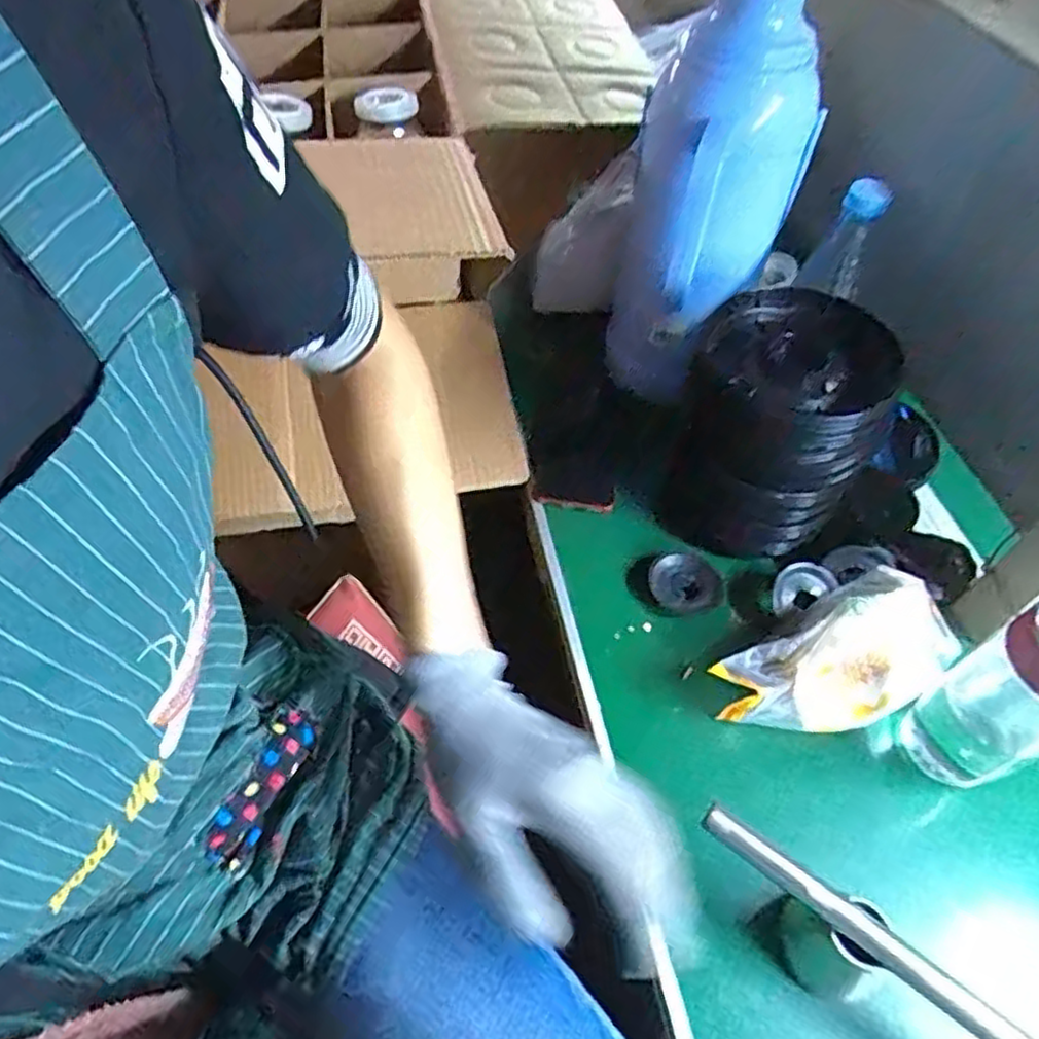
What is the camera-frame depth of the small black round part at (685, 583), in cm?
61.8
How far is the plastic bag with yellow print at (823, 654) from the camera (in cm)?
55.2
